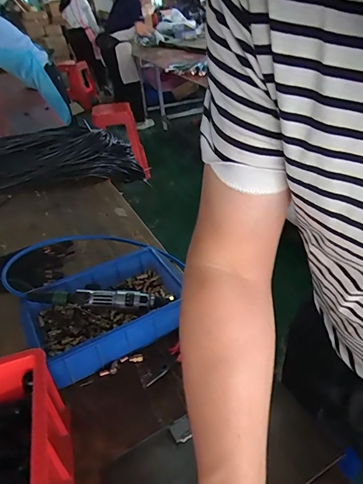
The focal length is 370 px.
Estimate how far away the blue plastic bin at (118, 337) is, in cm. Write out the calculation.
Edges: (29, 346), (181, 271)
Actual span: about 33.8 cm
Span in pixels = sqrt((181 - 29)^2 + (346 - 271)^2) = 169 px
Distance from the camera = focal length * actual span / span in pixels = 370 * 33.8 / 169 = 74.0 cm
